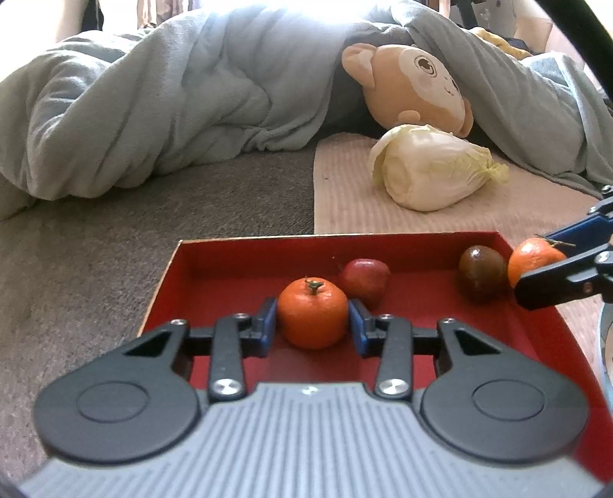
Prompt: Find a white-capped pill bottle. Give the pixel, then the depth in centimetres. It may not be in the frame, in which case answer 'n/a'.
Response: n/a

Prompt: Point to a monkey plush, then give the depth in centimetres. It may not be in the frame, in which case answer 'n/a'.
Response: (413,87), 31.3cm

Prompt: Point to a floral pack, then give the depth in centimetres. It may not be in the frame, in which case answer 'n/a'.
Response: n/a

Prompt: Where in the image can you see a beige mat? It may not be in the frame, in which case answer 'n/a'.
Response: (345,199)

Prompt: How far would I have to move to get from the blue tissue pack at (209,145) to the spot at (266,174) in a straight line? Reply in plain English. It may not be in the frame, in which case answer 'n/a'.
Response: n/a

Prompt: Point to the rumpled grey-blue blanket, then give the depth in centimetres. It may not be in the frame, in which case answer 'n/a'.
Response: (153,107), 25.7cm

